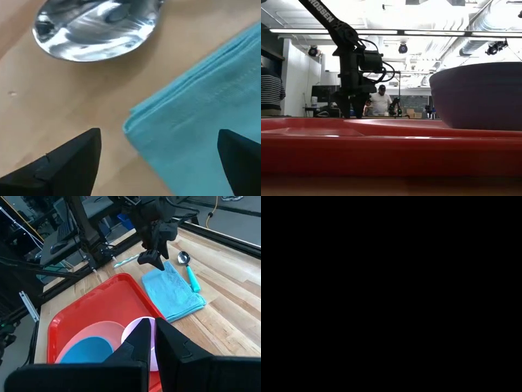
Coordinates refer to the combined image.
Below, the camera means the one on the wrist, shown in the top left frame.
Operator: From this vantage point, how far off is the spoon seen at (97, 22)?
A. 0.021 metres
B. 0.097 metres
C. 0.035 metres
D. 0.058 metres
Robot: B
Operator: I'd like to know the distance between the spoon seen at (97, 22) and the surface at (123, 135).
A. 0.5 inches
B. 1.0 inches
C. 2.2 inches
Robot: C
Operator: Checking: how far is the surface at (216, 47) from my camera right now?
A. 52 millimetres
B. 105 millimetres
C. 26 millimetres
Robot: B
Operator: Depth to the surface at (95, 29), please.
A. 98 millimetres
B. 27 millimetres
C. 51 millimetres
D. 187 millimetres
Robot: A
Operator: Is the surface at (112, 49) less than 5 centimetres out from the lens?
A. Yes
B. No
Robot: B
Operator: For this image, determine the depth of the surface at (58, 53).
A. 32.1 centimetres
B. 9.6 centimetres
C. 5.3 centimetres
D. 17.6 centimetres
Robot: B
